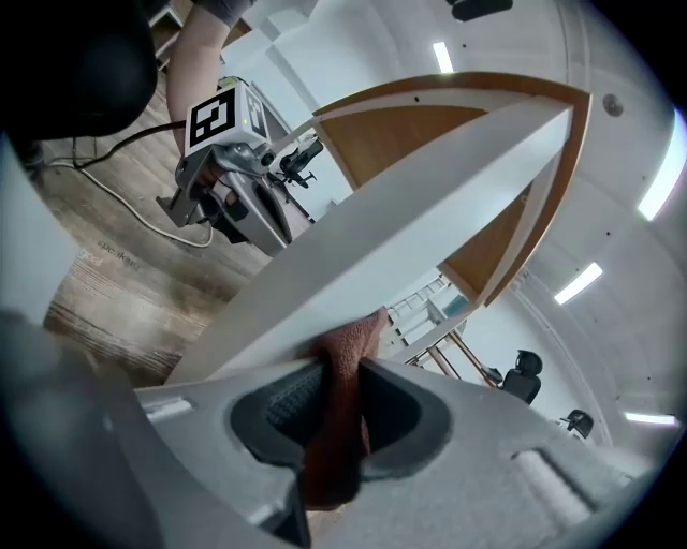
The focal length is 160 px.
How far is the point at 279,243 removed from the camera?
0.541 feet

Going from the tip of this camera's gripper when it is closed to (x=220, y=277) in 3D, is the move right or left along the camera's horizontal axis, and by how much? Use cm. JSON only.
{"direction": "left", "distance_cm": 40.0}

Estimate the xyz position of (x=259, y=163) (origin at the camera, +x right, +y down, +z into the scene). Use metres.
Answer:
(-0.100, -0.132, 0.154)

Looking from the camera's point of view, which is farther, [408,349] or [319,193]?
[319,193]

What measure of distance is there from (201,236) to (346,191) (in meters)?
3.379

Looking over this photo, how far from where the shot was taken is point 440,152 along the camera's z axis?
0.256 feet

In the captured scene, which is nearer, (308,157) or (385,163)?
(385,163)

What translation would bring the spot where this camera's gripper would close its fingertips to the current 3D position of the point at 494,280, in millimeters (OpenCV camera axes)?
(446, -41, 270)

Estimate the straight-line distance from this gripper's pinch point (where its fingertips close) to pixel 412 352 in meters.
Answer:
0.652

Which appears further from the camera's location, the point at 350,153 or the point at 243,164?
the point at 350,153

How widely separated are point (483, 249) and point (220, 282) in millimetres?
834

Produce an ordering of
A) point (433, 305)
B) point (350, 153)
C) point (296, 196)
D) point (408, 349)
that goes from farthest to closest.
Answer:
1. point (296, 196)
2. point (433, 305)
3. point (350, 153)
4. point (408, 349)

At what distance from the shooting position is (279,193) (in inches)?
96.55

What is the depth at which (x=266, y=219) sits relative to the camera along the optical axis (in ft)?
0.508

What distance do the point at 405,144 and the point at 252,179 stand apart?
18.72 inches

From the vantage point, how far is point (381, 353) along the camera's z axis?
1.517 meters

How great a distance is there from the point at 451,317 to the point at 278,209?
2.387ft

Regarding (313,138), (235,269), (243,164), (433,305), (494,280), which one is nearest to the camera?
(243,164)

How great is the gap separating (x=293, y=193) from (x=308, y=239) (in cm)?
347.0

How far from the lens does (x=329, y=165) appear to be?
279.4 cm

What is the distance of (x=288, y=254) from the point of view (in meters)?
0.097

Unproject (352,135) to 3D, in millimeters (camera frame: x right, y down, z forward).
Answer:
(35, -641, 599)

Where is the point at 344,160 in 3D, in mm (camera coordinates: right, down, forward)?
(-6, -776, 945)

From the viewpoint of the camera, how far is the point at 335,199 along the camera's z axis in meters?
3.292

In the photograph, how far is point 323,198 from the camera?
3294 mm

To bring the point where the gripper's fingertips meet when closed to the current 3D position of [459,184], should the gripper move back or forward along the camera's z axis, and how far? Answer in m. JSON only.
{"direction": "back", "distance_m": 0.049}

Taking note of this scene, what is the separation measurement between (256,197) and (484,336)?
13.871ft
